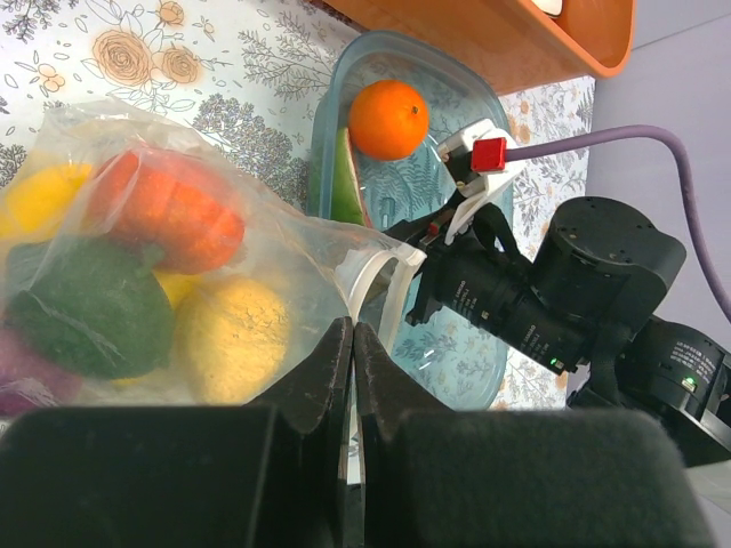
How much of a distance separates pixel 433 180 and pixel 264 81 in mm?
229

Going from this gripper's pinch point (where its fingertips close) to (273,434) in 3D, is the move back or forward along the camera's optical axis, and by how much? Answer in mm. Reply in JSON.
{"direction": "back", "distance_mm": 117}

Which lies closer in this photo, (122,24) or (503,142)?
(503,142)

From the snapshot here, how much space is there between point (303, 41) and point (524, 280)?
30.1cm

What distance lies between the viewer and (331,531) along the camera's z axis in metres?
0.076

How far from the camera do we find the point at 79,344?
0.730 ft

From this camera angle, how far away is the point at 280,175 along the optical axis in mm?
406

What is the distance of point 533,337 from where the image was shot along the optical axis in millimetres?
298

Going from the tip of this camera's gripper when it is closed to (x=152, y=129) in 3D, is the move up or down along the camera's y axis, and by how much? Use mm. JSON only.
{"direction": "up", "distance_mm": 125}

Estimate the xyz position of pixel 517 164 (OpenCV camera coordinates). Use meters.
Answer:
(0.103, -0.072, 0.283)

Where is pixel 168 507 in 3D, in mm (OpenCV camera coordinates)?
(-12, 15, 29)

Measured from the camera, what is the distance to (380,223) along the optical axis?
19.03 inches

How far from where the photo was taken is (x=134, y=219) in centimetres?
23.4

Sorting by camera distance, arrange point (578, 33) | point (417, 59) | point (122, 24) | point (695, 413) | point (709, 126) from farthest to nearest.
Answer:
point (709, 126) → point (578, 33) → point (417, 59) → point (122, 24) → point (695, 413)

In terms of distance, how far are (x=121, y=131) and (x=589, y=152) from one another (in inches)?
31.88

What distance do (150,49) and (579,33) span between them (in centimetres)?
47.1

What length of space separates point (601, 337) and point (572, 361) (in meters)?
0.029

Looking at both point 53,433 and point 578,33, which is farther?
point 578,33

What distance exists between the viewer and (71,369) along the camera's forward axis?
226 mm

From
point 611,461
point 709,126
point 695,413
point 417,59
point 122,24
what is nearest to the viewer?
point 611,461

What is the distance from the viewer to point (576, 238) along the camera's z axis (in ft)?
0.812

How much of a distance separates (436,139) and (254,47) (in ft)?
0.785

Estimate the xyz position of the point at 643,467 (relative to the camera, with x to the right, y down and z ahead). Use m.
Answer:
(0.020, 0.013, 0.031)

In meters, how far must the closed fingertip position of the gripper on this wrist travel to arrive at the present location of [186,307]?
0.155

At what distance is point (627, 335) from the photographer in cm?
25.9

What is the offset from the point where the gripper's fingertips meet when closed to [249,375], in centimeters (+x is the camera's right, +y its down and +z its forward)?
(-6.2, 4.0, 11.7)

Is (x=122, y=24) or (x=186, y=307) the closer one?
(x=186, y=307)
